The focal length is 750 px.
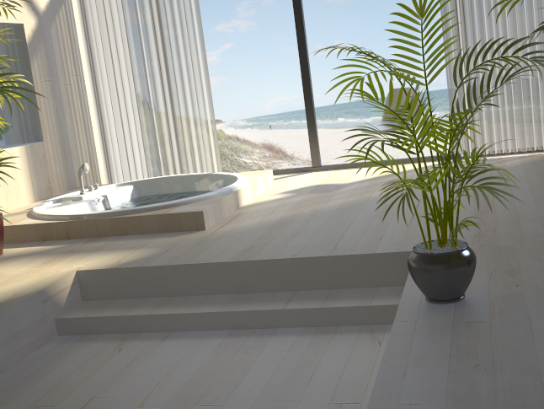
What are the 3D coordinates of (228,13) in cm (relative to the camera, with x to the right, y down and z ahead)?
(-95, -418, 1624)

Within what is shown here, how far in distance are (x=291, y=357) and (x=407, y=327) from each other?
2.40ft

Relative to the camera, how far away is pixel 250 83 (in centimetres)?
1656

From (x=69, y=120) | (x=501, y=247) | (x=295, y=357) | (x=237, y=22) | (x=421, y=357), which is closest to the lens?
(x=421, y=357)

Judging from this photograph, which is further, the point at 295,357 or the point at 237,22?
the point at 237,22

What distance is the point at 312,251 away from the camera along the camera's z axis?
384 centimetres

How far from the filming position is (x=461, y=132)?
2708 mm

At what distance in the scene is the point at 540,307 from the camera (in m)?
2.62

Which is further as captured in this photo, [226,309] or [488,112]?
[488,112]

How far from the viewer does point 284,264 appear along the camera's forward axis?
149 inches

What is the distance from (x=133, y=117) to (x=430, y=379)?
5325 millimetres

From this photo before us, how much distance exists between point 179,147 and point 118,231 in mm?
2132

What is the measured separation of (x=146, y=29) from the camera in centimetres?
675

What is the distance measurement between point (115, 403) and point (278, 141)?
1406cm

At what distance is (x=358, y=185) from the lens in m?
5.66

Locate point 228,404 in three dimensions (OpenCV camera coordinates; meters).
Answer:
(-0.16, 0.74, 2.81)

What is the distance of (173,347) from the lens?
3.50 metres

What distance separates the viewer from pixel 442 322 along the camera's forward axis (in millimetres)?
2602

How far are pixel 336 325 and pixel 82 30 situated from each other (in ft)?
15.0

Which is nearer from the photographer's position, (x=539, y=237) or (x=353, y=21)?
(x=539, y=237)

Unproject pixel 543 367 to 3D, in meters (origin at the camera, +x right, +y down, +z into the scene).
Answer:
(0.79, 0.47, 2.14)

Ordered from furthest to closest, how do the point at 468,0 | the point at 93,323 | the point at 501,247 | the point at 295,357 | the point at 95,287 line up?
the point at 468,0, the point at 95,287, the point at 93,323, the point at 501,247, the point at 295,357

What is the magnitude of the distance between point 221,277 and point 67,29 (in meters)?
3.84
